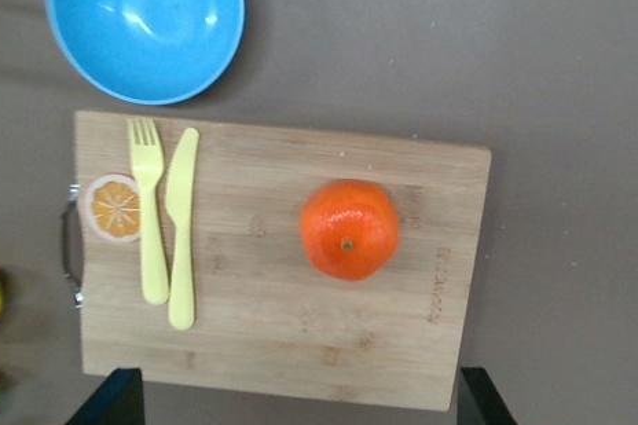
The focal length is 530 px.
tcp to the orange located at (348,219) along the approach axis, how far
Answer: About 210 mm, forward only.
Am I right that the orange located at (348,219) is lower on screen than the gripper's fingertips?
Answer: No.
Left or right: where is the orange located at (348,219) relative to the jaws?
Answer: Right, as far as I can tell.
